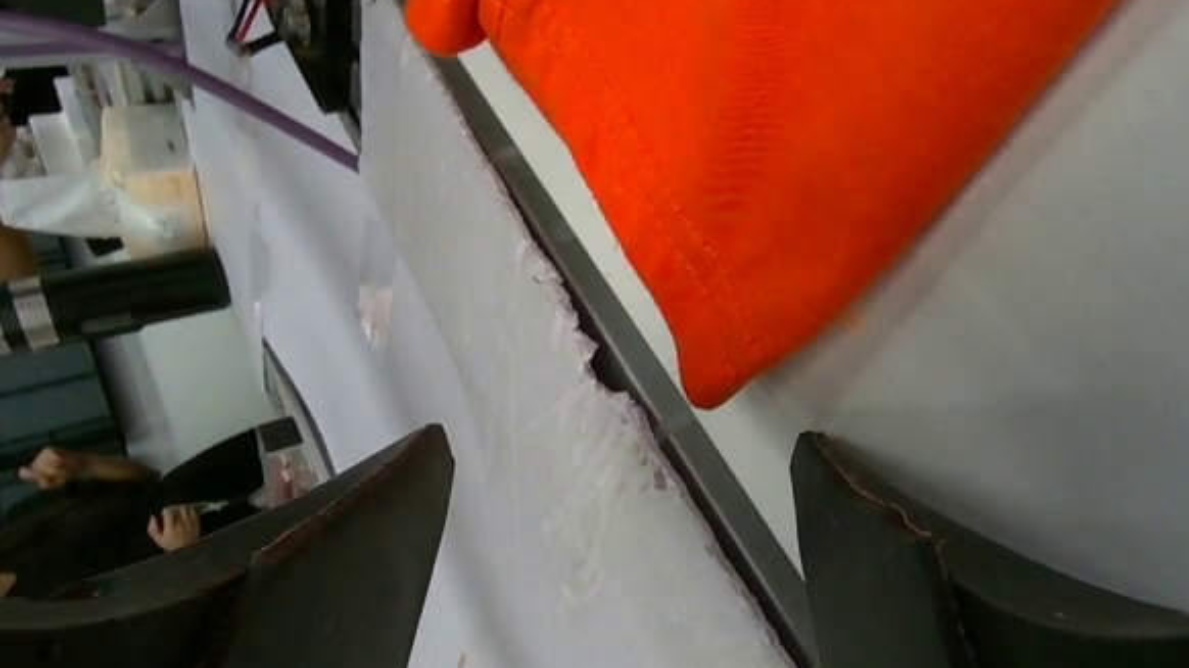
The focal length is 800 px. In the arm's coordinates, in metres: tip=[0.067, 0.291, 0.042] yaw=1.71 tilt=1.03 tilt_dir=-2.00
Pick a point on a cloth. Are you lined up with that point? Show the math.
Cloth: pixel (779, 56)
Spot straight below the gripper: (739, 412)
Offset right in the picture ~ 0.015 m
Offset up in the picture ~ 0.070 m
Picture right, in the arm's axes = (cos(yaw), sin(yaw)) = (cos(1.71), sin(1.71)) = (-0.139, 0.990)
Picture up, in the arm's axes = (-sin(yaw), cos(yaw)) = (-0.990, -0.139)
Move = offset right * picture right + offset up * picture up = 0.015 * (-0.139, 0.990) + 0.070 * (-0.990, -0.139) = (-0.071, 0.005) m
Target = tip + move = (0.067, 0.291) + (-0.071, 0.005) = (-0.004, 0.296) m
Length of the move = sqrt((-0.071)**2 + 0.005**2) = 0.071 m
Lined up (within 0.02 m)? 0.071 >= 0.02, so no
